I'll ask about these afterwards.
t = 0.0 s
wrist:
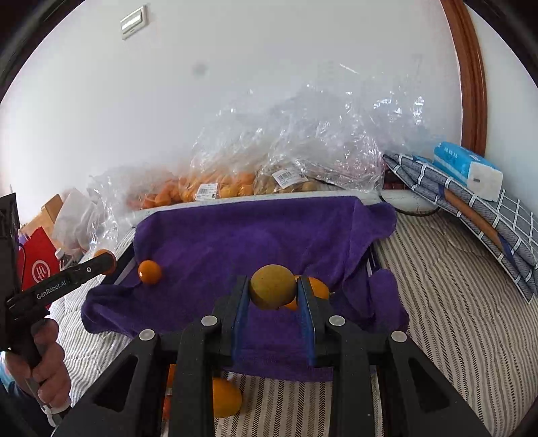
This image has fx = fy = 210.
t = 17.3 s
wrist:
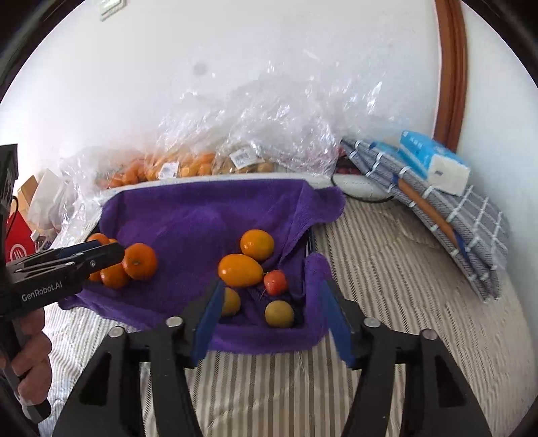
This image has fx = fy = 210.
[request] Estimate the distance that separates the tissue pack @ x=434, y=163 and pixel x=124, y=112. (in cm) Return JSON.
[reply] {"estimate_cm": 64.9}
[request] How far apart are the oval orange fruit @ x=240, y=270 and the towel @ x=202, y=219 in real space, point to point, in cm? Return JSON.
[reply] {"estimate_cm": 12.6}
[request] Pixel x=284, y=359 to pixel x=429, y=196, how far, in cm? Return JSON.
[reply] {"estimate_cm": 24.1}
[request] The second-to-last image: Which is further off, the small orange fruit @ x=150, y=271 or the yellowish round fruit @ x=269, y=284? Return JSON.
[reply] {"estimate": "small orange fruit"}
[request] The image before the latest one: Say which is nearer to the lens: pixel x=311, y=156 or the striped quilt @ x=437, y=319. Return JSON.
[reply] {"estimate": "striped quilt @ x=437, y=319"}
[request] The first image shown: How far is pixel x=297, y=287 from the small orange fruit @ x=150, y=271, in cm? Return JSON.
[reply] {"estimate_cm": 20.0}
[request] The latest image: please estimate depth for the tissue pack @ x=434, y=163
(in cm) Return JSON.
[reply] {"estimate_cm": 23.1}
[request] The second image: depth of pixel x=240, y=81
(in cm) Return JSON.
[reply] {"estimate_cm": 32.6}
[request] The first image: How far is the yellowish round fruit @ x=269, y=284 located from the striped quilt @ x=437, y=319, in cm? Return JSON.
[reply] {"estimate_cm": 16.9}
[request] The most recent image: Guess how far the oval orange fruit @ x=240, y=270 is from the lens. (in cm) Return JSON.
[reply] {"estimate_cm": 18.1}
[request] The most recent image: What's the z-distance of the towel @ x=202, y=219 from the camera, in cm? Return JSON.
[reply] {"estimate_cm": 27.4}
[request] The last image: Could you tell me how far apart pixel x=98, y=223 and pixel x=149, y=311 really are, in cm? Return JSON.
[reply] {"estimate_cm": 22.4}
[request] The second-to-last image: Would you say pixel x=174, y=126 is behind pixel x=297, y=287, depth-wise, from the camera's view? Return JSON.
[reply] {"estimate": true}
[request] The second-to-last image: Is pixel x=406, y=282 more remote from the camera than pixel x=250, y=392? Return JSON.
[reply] {"estimate": true}
